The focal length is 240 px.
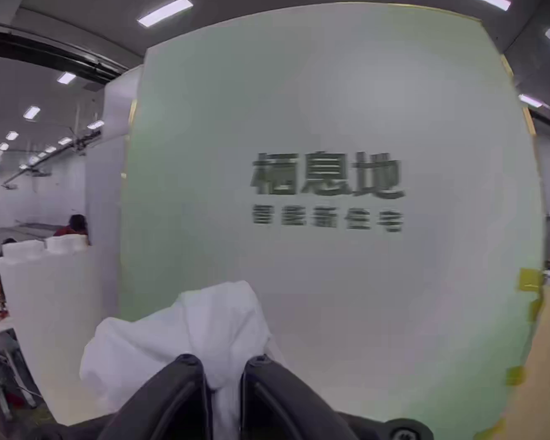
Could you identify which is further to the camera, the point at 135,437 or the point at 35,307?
the point at 35,307

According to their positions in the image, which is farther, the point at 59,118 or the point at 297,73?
the point at 59,118

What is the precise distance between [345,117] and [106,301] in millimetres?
830

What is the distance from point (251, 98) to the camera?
0.517 meters

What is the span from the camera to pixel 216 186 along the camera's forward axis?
521 millimetres

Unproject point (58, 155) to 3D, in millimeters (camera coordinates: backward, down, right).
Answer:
(-3865, -1726, -4990)

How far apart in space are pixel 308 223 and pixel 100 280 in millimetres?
627

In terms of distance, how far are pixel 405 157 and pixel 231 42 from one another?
1.741 ft

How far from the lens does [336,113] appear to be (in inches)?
18.37

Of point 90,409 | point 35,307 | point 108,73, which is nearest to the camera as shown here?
point 35,307

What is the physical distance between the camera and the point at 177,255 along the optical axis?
53.4cm

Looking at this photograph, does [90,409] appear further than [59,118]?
No

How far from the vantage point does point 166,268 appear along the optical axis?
0.539m

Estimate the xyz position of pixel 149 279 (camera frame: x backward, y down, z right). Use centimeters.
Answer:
(-55.1, 15.7, -32.8)

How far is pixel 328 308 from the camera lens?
1.439ft

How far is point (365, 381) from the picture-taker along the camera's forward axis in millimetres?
399

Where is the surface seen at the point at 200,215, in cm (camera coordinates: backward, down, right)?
(-52.5, -1.2, -17.0)

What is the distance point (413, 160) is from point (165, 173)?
57.3 cm

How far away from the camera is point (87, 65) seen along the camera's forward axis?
2358mm

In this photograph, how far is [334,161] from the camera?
1.513 ft

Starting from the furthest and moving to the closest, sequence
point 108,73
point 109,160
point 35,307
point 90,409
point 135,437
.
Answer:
1. point 108,73
2. point 109,160
3. point 90,409
4. point 35,307
5. point 135,437

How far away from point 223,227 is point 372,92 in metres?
0.444

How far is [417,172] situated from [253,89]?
0.401 m
